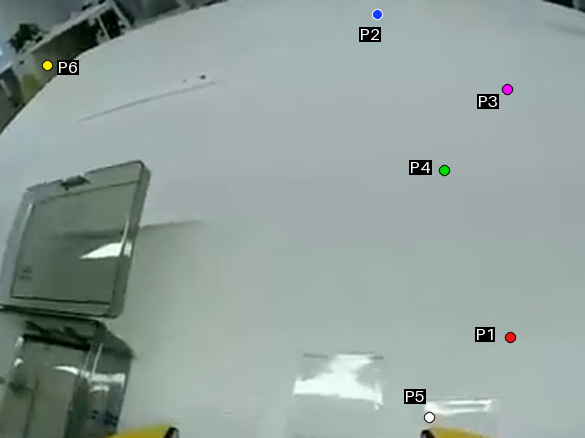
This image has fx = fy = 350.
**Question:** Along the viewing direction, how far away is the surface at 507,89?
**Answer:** 14.3 inches.

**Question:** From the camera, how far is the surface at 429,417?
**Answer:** 6.3 inches.

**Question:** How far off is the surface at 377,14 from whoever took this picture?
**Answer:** 23.3 inches.

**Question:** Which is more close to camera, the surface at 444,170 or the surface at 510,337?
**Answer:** The surface at 510,337.

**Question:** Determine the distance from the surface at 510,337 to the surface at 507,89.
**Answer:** 13.0 inches.

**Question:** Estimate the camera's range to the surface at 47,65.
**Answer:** 110.9 inches.

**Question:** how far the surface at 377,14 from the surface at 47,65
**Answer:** 148.0 inches.

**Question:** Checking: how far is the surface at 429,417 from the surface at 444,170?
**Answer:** 7.9 inches.

